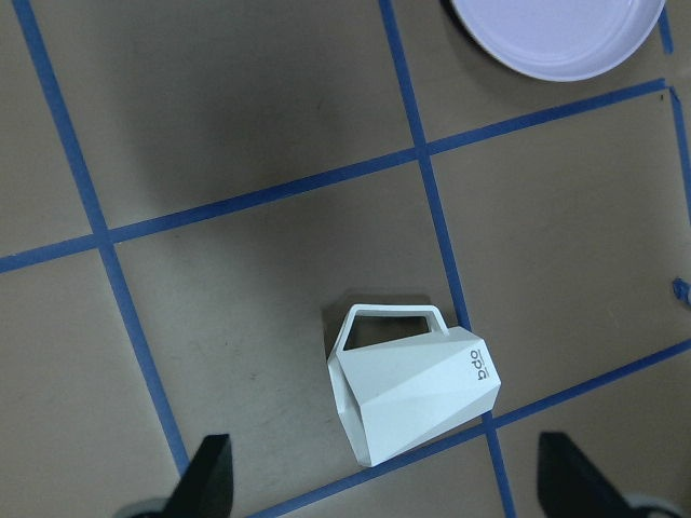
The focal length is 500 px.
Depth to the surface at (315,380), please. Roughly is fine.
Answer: 39 cm.
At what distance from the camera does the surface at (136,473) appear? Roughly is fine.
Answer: 37 cm.
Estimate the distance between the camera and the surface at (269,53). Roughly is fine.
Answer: 35 cm.
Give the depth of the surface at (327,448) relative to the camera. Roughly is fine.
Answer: 40 cm.
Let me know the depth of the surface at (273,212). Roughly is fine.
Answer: 37 cm.
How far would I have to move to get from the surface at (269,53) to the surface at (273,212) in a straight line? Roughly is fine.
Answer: 11 cm.
